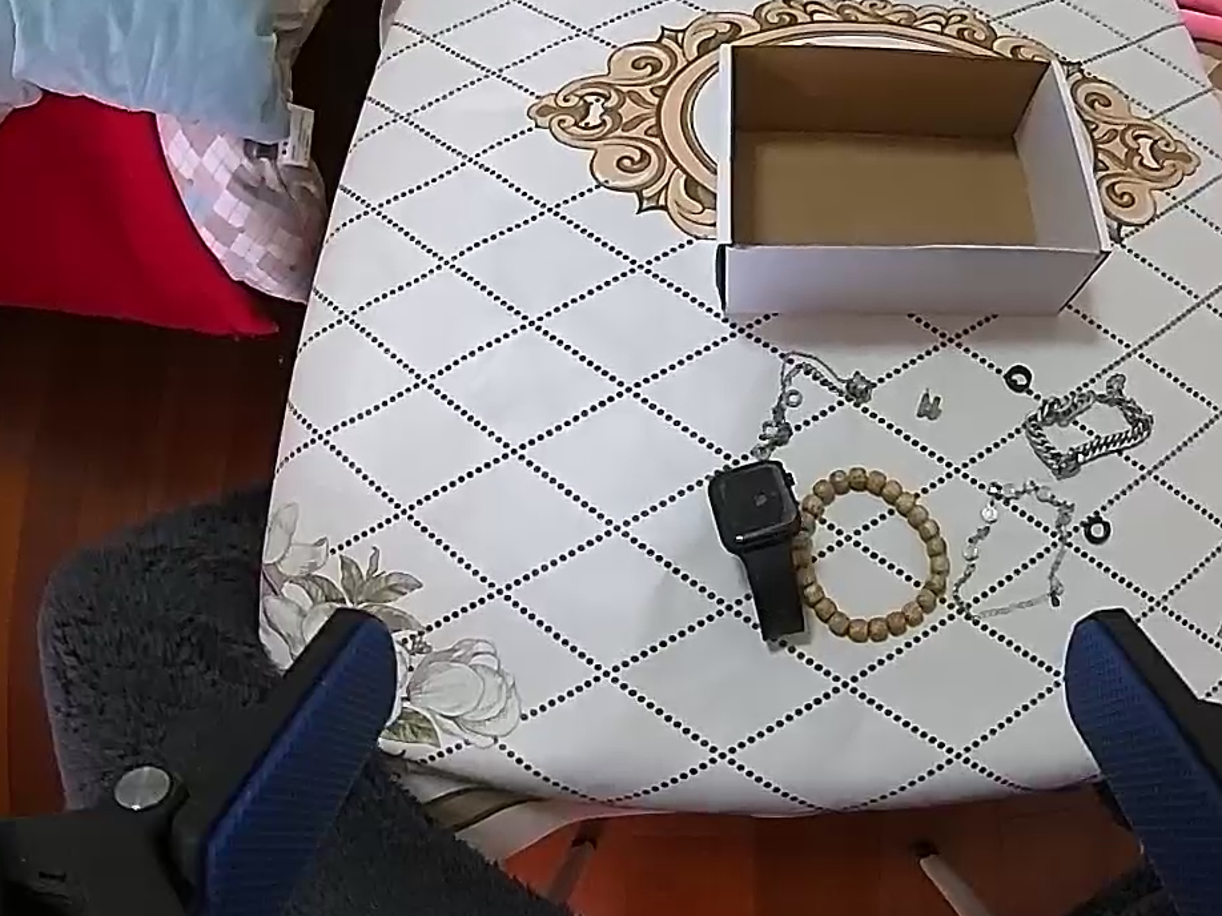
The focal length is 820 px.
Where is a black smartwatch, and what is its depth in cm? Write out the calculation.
Location: (752, 502)
Opposite edges: (743, 464), (789, 635)
Size in pixels = sqrt((789 - 743)^2 + (635 - 464)^2) = 177 px
Actual size: about 7.7 cm
Depth = focal length * actual size / size in pixels = 820 * 7.7 / 177 = 35.7 cm
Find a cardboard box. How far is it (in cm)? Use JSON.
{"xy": [877, 177], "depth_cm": 43.7}
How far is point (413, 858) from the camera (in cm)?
28.4
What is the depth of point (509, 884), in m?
0.296
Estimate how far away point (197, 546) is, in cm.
36.4
